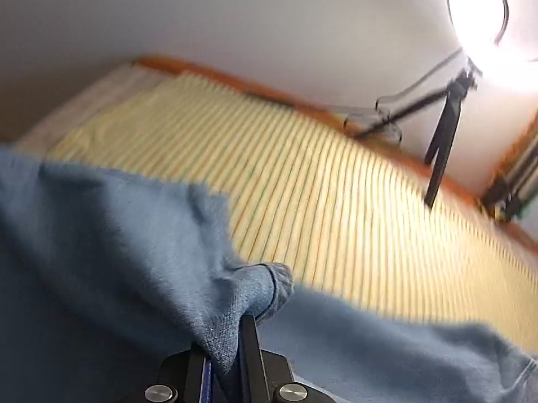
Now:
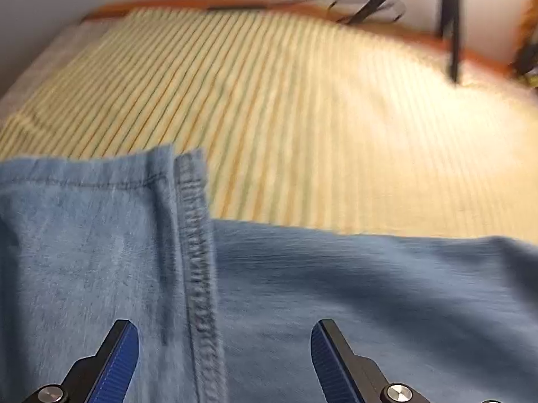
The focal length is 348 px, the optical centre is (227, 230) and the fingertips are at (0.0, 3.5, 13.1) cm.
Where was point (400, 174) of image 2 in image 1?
[373, 271]
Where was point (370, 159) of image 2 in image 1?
[353, 255]
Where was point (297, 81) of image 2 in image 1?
[309, 179]
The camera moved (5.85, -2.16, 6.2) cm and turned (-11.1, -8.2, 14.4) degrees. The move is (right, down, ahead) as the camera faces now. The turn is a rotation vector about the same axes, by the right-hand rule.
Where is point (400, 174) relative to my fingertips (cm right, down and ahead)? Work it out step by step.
Match in image 1: (373, 271)
Lens distortion: too large to triangulate
Estimated depth: about 25.0 cm
Right of the camera: about 13.8 cm
Down from the camera: about -4.4 cm
Offset = (right, down, depth) - fingertips = (13.8, -4.4, 25.0) - (0.0, 3.5, 13.1) = (13.8, -7.9, 11.9) cm
Would the fingertips close on that exact spot? no
